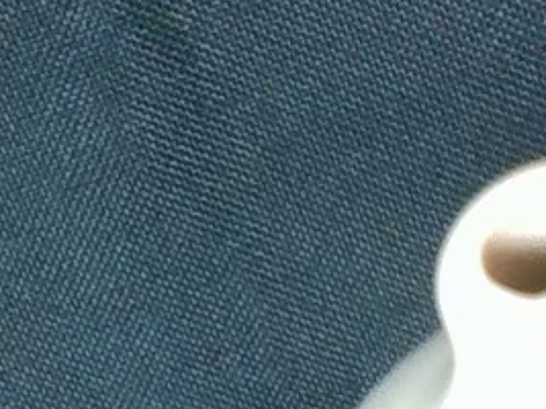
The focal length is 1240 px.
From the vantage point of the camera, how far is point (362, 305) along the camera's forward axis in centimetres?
28.0

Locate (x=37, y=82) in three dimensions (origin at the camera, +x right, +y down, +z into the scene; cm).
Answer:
(-5.0, -2.6, 26.8)

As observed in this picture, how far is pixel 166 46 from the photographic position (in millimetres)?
265

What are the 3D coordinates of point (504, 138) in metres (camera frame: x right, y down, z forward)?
(0.049, -0.014, 0.267)

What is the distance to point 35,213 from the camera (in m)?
0.276

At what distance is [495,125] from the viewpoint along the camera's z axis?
0.267 meters

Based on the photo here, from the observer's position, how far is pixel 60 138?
271mm

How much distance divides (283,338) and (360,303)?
0.020 metres

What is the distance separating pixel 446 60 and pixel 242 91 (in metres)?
0.044

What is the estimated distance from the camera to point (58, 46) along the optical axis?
0.266 meters

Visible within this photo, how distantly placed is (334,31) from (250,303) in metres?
0.063

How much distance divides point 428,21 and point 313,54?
0.025m

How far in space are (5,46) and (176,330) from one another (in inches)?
2.87

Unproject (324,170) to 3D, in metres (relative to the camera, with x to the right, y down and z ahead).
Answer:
(0.011, -0.007, 0.271)

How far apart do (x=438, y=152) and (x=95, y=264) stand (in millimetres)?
80

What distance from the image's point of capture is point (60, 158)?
10.73 inches

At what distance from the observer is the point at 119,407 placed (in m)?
0.289

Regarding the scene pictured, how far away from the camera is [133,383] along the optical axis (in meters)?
0.287
